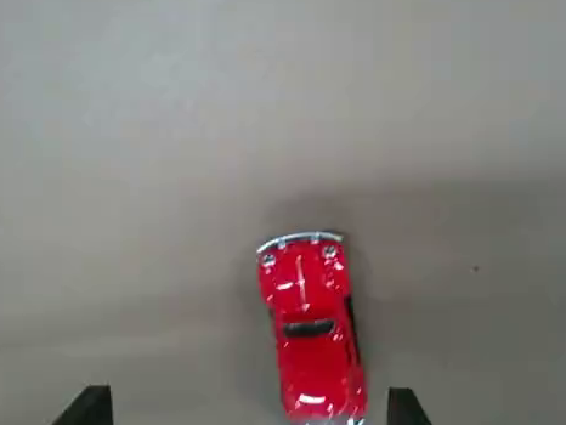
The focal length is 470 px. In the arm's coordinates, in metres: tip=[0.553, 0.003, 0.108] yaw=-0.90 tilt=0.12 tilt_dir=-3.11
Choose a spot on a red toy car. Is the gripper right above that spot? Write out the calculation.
Red toy car: at (312, 339)
Where the gripper would land: (276, 305)
Gap right in the image ≈ 0.019 m
Gap up in the image ≈ -0.015 m
Image right, in the arm's axes = (cos(yaw), sin(yaw)) = (cos(-0.90), sin(-0.90)) = (0.622, -0.783)
Image up, in the arm's axes = (-sin(yaw), cos(yaw)) = (0.783, 0.622)
Move = gap right * image right + gap up * image up = 0.019 * (0.622, -0.783) + (-0.015) * (0.783, 0.622) = (0.000, -0.024) m
New position = tip + move = (0.553, 0.003) + (0.000, -0.024) = (0.553, -0.021) m
Length of the move = sqrt(0.000^2 + (-0.024)^2) = 0.024 m
Lined up (within 0.02 m)? 0.024 >= 0.02, so no
